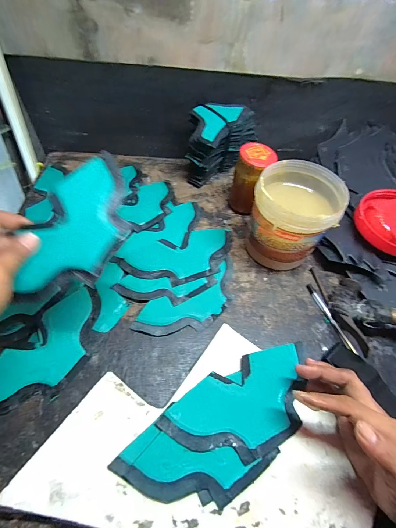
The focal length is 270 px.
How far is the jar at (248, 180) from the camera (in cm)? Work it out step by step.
Opposite edges: (264, 144), (230, 208)
Actual size across the line of sight ≈ 12.8 cm
Size in pixels = √((264 - 230)² + (208 - 144)²) = 72 px
Distance = focal length × actual size / size in pixels = 270 × 12.8 / 72 = 48.0 cm
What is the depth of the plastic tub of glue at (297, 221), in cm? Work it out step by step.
Opposite edges: (291, 159), (291, 270)
Actual size across the line of sight ≈ 17.1 cm
Size in pixels = 270 - 159 = 111 px
Distance = focal length × actual size / size in pixels = 270 × 17.1 / 111 = 41.6 cm
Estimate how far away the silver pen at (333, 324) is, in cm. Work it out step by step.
Opposite edges: (307, 284), (355, 355)
Actual size across the line of sight ≈ 12.5 cm
Size in pixels = √((355 - 307)² + (355 - 284)²) = 86 px
Distance = focal length × actual size / size in pixels = 270 × 12.5 / 86 = 39.2 cm
